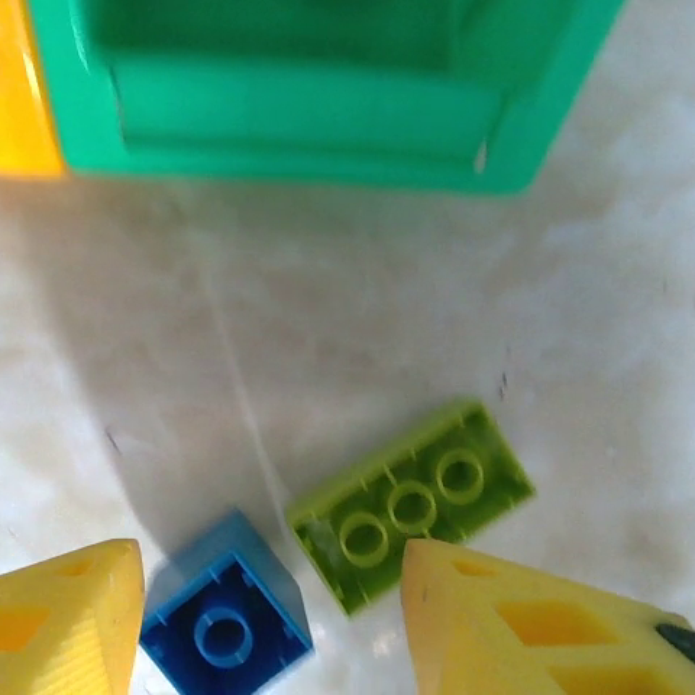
**Question:** How far away does the blue brick at (228,624) sit from the point where this was shot, in centimetres? Return JSON.
**Answer:** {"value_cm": 14.2}

**Question:** Compute the distance along the gripper's forward axis from the finger tips to the upside-down yellow-green brick at (413,504). In centimetres, please. Return JSON.
**Answer:** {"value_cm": 5.8}

**Question:** How much lateral travel brings the tool tip in line with the upside-down yellow-green brick at (413,504), in centimetres? Return JSON. Count right as positive.
**Answer:** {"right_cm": 4.0}

